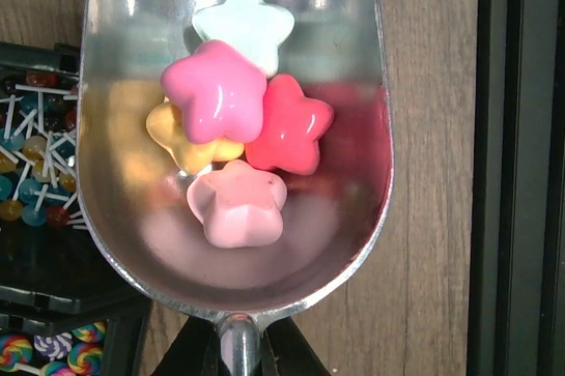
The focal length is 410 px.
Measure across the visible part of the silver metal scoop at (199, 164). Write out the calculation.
True size ≈ 5.9 cm
Edges: (77, 164), (392, 164)
Size in pixels = 392 - 77 = 315 px
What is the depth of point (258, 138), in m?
0.10
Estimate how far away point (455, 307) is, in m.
0.27
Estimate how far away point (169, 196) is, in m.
0.10
